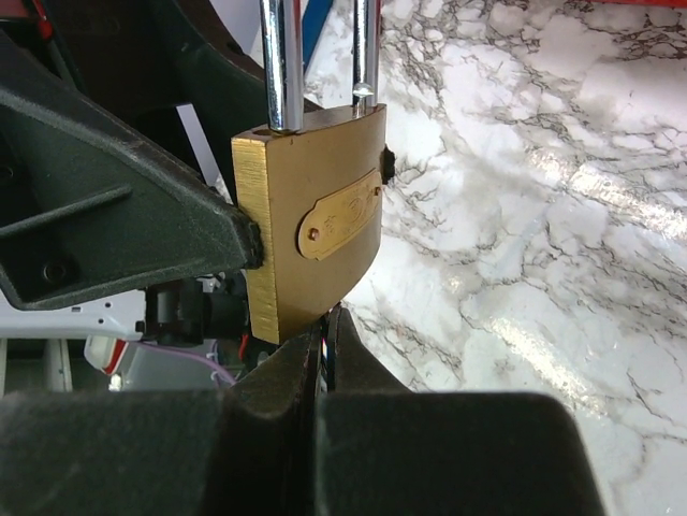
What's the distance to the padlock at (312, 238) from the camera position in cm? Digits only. 10.3
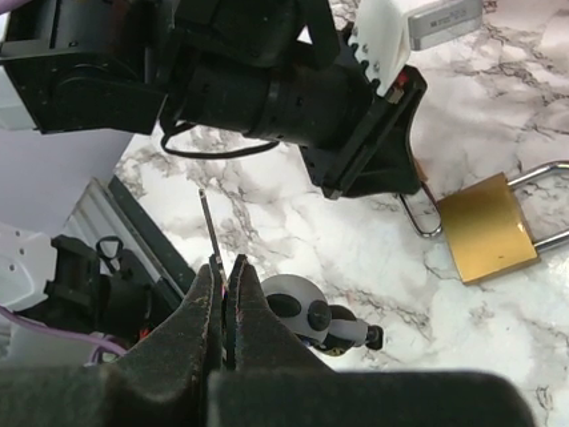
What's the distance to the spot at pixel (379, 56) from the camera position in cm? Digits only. 29.9
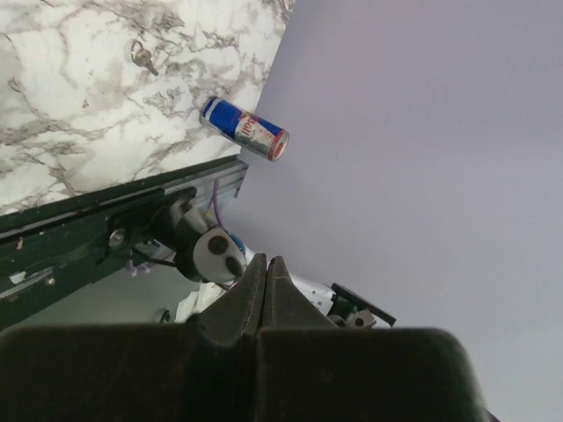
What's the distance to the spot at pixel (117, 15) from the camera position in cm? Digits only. 31.8
